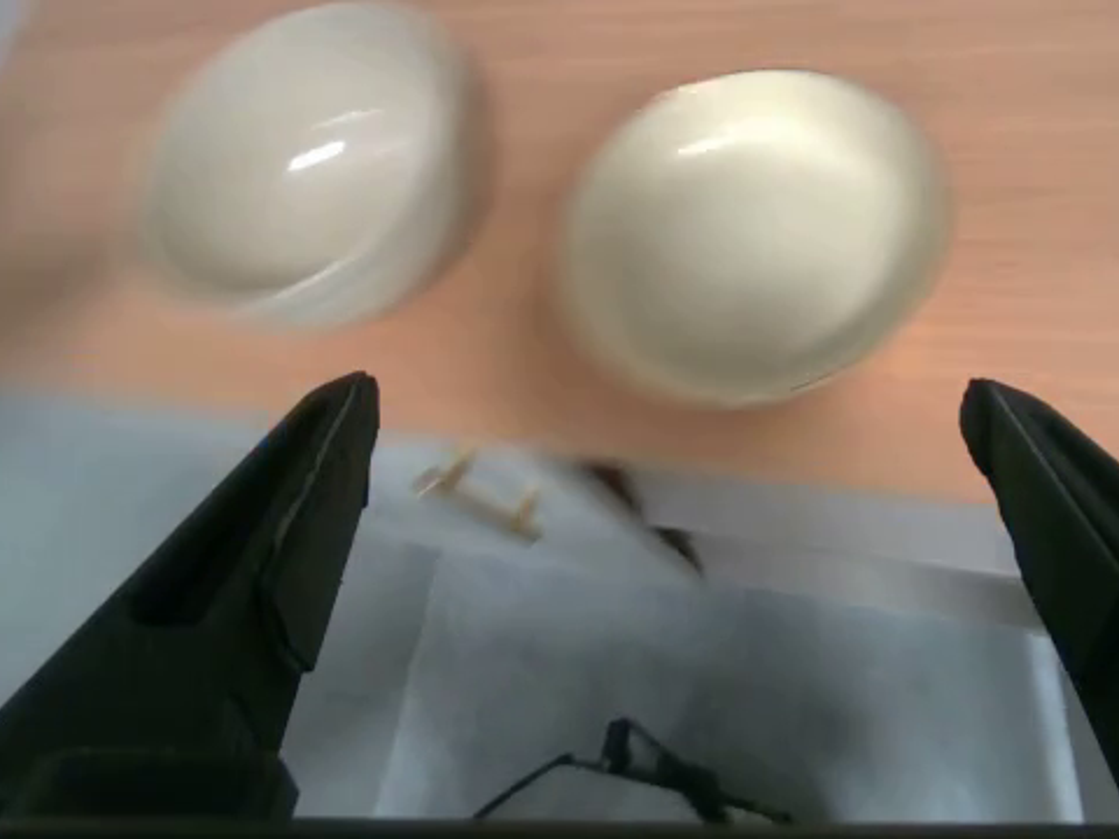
| camera depth of the small bowl at pixel (758,213) | 13.0 inches. |
| the small bowl at pixel (758,213) span across | 6.4 inches. |
